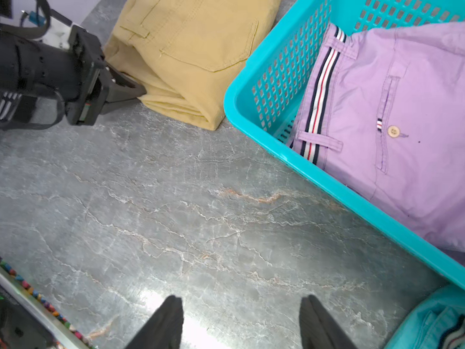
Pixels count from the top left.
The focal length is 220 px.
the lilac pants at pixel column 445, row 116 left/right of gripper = right
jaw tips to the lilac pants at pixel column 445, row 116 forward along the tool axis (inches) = 8
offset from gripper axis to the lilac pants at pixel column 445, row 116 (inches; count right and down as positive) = [9, -2]
